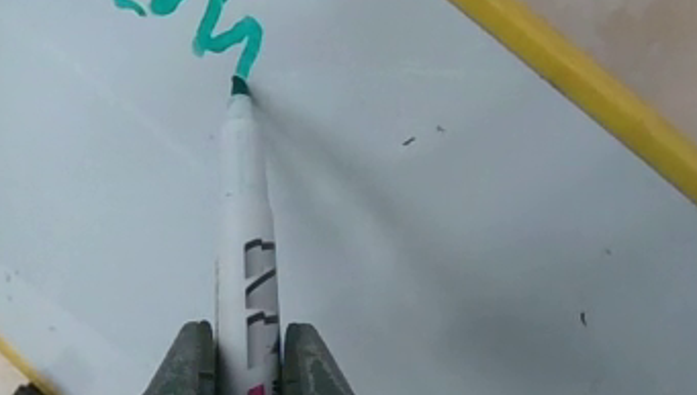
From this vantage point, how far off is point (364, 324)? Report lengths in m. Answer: 0.197 meters
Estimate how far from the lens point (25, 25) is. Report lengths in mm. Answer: 200 millimeters
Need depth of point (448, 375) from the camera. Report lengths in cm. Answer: 19.4 centimeters
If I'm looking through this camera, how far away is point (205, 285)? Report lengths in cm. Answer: 21.7 centimeters
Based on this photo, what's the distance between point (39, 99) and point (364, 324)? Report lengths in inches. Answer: 3.7 inches
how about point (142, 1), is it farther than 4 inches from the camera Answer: Yes
